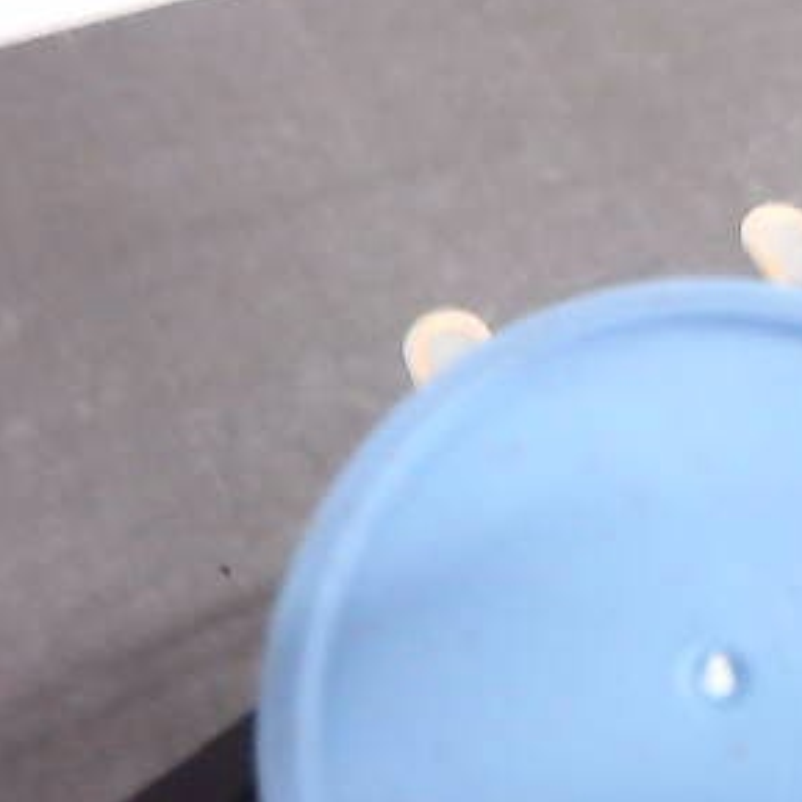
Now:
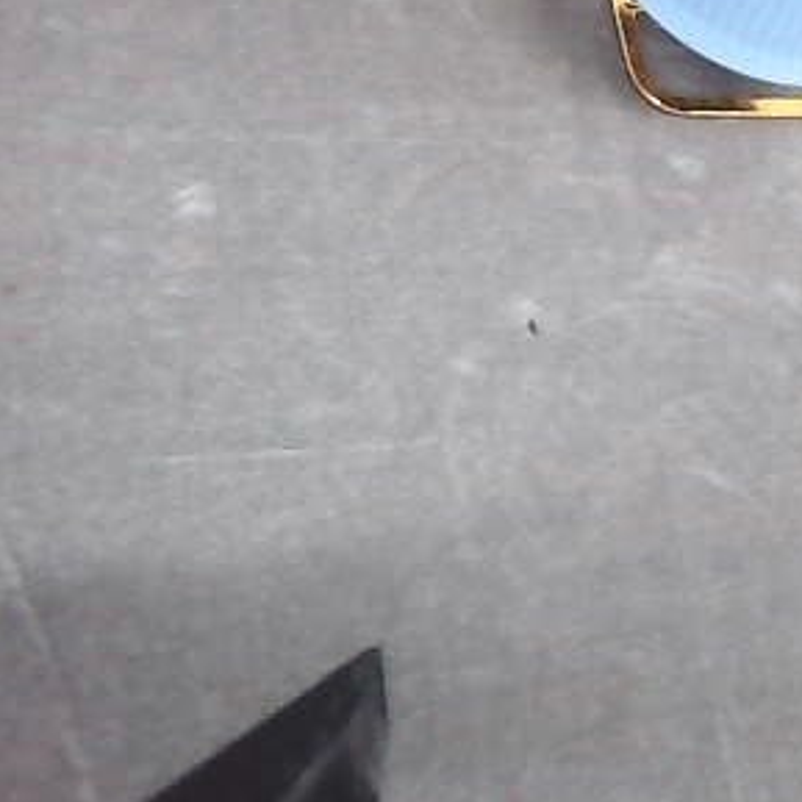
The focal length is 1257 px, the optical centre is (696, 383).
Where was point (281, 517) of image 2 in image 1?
out of view
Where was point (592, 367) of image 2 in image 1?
out of view
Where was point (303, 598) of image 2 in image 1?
out of view
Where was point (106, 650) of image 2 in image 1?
out of view
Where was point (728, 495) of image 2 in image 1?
out of view
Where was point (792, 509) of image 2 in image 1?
out of view
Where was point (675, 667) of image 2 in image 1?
out of view
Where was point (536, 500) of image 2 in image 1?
out of view
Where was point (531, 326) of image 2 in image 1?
out of view
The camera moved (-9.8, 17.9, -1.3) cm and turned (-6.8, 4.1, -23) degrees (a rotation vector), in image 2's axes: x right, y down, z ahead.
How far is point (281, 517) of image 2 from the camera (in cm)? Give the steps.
In image 1: out of view, so can't triangulate
Depth by eye ≈ 26.5 cm
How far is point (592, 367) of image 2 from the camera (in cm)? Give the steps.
In image 1: out of view, so can't triangulate
Depth by eye ≈ 30.6 cm
